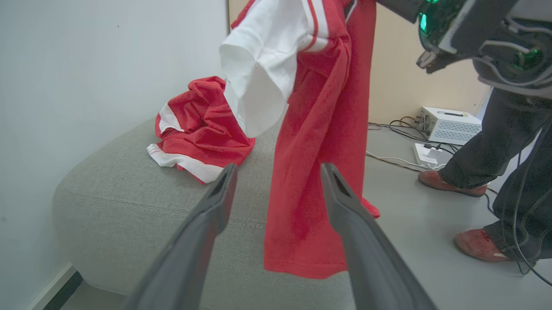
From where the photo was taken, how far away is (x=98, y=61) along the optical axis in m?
0.483

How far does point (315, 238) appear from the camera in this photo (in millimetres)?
223

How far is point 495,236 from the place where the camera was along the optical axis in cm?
59.5

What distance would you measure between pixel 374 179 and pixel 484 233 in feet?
1.308

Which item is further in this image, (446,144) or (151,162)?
(446,144)

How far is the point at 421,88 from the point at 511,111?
0.742 meters

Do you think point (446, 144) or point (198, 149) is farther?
point (446, 144)

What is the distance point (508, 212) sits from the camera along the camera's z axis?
1.900 feet

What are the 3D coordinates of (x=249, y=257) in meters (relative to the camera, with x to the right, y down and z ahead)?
(-0.039, 0.133, 0.303)

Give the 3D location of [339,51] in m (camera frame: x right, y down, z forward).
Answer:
(0.052, -0.094, 0.171)

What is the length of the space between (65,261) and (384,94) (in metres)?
1.561

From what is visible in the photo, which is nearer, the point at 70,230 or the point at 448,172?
the point at 70,230

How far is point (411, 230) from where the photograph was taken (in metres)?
0.693

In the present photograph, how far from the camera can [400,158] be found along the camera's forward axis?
3.481ft

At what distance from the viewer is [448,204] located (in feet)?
2.615

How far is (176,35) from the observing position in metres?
0.745

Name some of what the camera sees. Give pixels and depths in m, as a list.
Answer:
- seat [130,193]: 0.320 m
- hanging garment [318,150]: 0.204 m
- white box [449,124]: 1.141 m

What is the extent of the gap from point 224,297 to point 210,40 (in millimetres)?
1080
